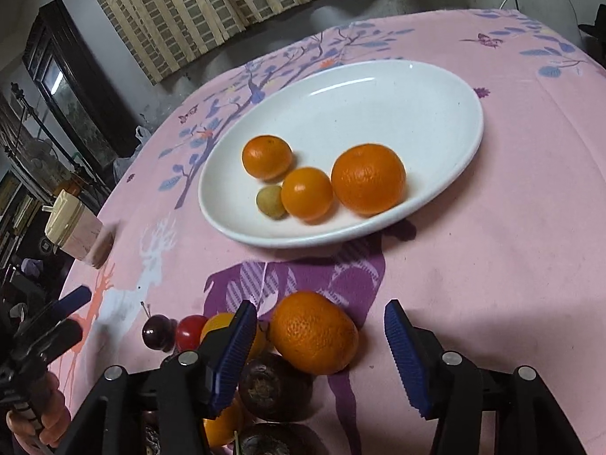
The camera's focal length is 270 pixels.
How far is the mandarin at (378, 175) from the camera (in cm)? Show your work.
Real size ≈ 4.3 cm
Opposite edges: (334, 190), (403, 167)
Size in pixels = √((403 - 334)² + (190 - 167)²) = 73 px
Depth = focal length · real size / size in pixels = 270 · 4.3 / 73 = 15.9 cm
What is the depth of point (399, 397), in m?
0.11
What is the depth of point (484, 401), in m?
0.06
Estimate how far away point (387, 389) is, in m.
0.12
